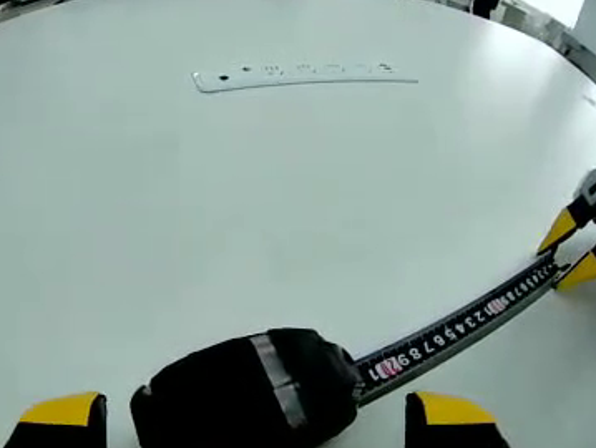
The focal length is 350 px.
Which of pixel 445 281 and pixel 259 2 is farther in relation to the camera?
pixel 259 2

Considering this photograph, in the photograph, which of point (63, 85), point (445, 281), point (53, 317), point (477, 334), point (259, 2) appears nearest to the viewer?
point (53, 317)

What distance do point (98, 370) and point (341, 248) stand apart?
17.2cm

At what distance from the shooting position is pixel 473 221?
28.4cm

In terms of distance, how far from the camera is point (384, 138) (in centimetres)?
33.6

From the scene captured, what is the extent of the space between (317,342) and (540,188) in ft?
1.24

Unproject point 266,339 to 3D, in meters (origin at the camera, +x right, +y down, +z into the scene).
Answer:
(-0.010, 0.036, 0.106)

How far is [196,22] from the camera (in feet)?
1.60

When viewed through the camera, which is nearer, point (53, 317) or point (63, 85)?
point (53, 317)

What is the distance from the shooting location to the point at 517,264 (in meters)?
0.26

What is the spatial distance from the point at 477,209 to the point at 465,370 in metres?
0.16

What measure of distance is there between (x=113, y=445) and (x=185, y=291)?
10.0 cm

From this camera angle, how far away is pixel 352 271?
0.749 feet

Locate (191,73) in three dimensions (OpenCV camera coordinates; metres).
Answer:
(-0.119, -0.175, 0.367)

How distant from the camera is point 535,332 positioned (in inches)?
8.65

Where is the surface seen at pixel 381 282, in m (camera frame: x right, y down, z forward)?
(0.055, 0.039, 0.227)

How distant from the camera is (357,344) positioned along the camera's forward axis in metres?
0.20

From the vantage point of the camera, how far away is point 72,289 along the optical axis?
0.601 ft

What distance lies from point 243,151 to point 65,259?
164mm

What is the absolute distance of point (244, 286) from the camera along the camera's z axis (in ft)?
0.68

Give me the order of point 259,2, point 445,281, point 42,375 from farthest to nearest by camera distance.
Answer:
point 259,2 > point 445,281 > point 42,375

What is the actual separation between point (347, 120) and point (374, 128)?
28 mm

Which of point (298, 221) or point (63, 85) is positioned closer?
point (298, 221)
